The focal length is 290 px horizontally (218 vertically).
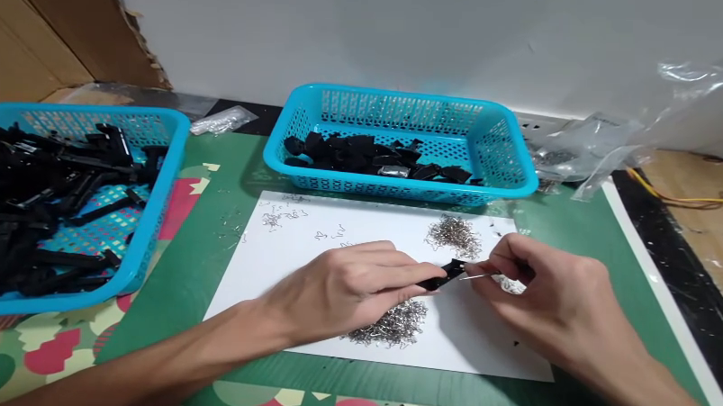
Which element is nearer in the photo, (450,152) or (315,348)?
(315,348)

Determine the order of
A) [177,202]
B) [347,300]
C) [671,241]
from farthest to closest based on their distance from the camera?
[671,241] → [177,202] → [347,300]

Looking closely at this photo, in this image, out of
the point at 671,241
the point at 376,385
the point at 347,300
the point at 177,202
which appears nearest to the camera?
the point at 347,300

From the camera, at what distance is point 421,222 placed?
0.328 metres

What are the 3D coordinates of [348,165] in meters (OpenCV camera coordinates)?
(-0.015, -0.051, 0.311)

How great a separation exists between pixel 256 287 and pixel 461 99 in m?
0.392

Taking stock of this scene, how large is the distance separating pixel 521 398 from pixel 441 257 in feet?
0.531

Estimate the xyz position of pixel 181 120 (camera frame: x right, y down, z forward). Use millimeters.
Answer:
(-192, -115, 308)

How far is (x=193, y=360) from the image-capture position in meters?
0.164

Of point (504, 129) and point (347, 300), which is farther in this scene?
point (504, 129)

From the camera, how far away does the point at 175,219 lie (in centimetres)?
29.0

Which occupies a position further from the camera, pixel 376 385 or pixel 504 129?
pixel 504 129

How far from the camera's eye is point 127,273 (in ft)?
0.621

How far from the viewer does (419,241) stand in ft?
1.021

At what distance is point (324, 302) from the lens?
0.601ft

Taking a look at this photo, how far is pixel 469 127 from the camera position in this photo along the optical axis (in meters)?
0.434

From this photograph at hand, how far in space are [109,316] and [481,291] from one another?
311mm

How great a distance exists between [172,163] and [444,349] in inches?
13.00

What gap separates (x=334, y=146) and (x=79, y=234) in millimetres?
281

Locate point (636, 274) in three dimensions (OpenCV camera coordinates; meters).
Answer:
(0.295, 0.104, 0.322)

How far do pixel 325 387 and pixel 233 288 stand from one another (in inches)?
5.15

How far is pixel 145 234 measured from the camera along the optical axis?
211mm

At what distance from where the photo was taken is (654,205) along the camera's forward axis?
39.9 centimetres
